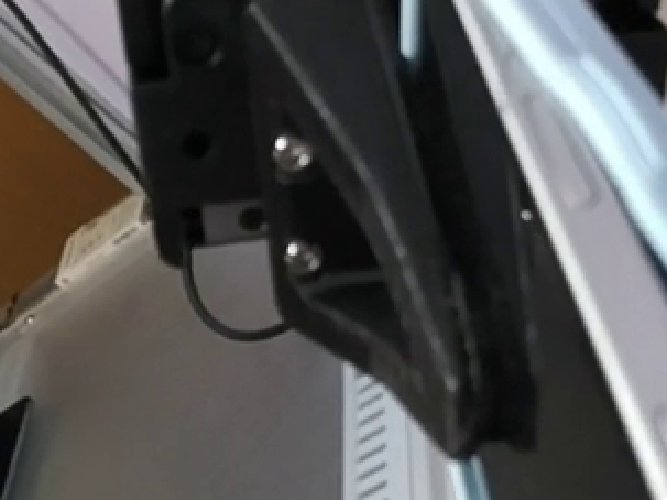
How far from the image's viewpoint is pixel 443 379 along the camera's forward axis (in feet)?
0.451

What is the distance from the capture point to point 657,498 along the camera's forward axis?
8.0cm

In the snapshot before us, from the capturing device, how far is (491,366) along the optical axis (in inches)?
5.38

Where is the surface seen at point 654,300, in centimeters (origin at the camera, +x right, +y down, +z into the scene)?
(2.7, 0.4, 9.1)

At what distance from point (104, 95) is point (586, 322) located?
751 mm

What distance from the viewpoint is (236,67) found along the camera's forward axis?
0.617 ft

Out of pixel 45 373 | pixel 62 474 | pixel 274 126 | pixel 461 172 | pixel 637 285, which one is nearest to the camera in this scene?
pixel 637 285

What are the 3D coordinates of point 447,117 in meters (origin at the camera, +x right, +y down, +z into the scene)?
(0.015, -0.018, 0.151)

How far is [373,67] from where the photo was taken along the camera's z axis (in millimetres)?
162

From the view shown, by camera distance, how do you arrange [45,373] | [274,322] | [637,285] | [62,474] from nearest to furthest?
[637,285] → [274,322] → [62,474] → [45,373]

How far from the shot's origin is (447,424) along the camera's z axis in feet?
0.460

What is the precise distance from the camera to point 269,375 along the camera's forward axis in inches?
24.75

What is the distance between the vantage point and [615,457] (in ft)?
0.307

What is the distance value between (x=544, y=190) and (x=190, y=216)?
0.122 meters

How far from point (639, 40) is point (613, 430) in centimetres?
12.7

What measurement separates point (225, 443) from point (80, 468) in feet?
0.482

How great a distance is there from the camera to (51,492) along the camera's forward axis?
719mm

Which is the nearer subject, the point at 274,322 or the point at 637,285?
the point at 637,285

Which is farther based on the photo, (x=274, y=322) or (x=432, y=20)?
(x=274, y=322)

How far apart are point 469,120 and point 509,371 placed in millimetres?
31

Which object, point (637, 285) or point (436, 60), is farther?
point (436, 60)

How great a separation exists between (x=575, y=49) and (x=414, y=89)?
5.0 centimetres

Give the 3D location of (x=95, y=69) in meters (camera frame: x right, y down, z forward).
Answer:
(-0.172, -0.130, 0.798)
